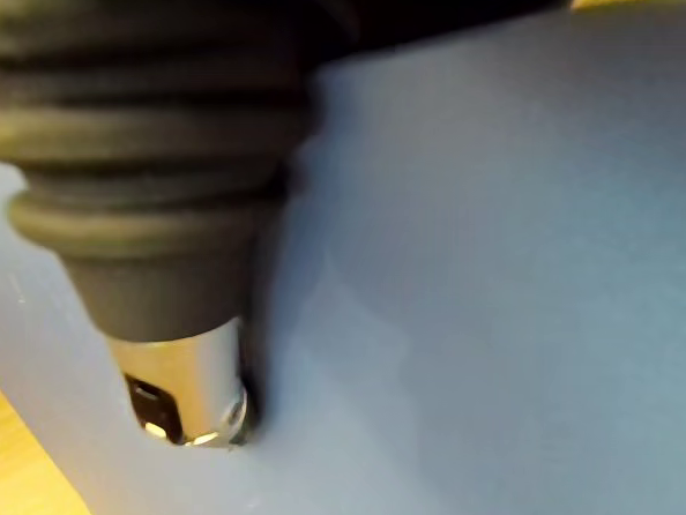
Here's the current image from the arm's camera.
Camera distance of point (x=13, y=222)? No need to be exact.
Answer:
Approx. 0.06 meters.
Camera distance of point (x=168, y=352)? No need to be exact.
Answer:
Approx. 0.07 meters.
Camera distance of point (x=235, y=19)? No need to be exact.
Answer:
Approx. 0.06 meters.
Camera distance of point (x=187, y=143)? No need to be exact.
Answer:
Approx. 0.06 meters.
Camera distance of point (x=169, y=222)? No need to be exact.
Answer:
Approx. 0.06 meters.
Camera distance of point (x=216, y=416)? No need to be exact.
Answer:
Approx. 0.08 meters.
